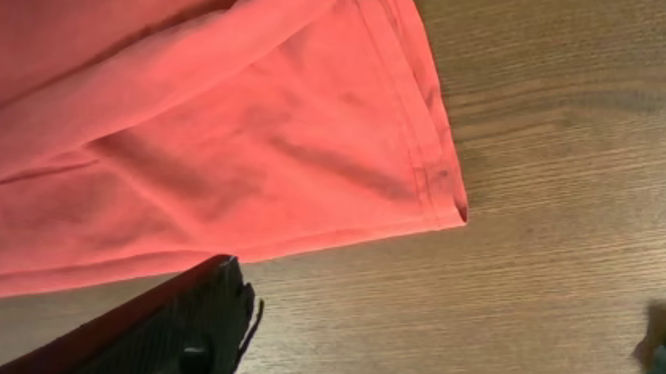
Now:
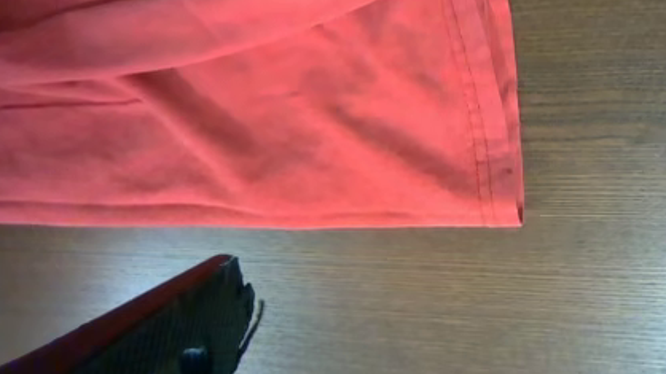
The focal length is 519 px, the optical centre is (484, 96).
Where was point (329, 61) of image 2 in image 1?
[264, 96]
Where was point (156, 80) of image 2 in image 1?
[111, 139]
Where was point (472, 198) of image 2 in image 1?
[414, 204]
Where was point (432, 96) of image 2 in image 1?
[363, 113]
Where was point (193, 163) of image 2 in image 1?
[155, 213]
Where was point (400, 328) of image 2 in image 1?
[376, 341]
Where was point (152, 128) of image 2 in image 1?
[113, 185]
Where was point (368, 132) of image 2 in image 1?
[310, 158]
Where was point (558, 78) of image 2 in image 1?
[479, 77]
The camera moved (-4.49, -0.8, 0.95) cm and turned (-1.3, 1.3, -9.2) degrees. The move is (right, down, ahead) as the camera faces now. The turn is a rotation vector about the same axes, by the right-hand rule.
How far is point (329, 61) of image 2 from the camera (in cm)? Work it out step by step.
Same point in image 1: (264, 96)
Lens distortion: small
Without the rotation = (264, 96) rotated by (1.3, -1.3, 9.2) degrees = (254, 48)
Parallax in x = 254 - 329 = -75 px
Pixels from centre = 254 - 484 = -230 px
Depth = (focal length * move right - pixels from centre * move ahead) / parallax = (519 * (-4.49) - (-230) * 0.95) / (-75) = (-2330.31 - (-218.5)) / (-75) = -2111.81 / (-75) = 28.2 cm
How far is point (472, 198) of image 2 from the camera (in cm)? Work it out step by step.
Same point in image 1: (414, 204)
Lens distortion: small
Without the rotation = (414, 204) rotated by (1.3, -1.3, 9.2) degrees = (387, 179)
Parallax in x = 387 - 472 = -85 px
Pixels from centre = 387 - 484 = -97 px
Depth = (focal length * move right - pixels from centre * move ahead) / parallax = (519 * (-4.49) - (-97) * 0.95) / (-85) = (-2330.31 - (-92.15)) / (-85) = -2238.16 / (-85) = 26.3 cm
